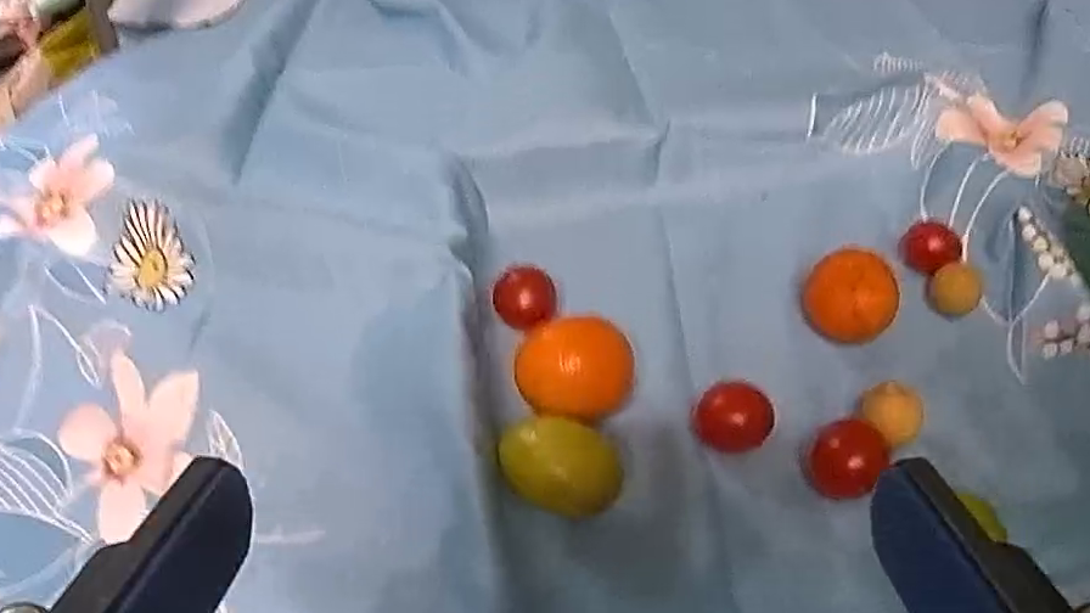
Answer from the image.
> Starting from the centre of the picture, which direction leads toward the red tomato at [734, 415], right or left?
Right.
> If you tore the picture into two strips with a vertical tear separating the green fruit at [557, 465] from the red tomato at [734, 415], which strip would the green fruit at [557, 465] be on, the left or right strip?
Left.
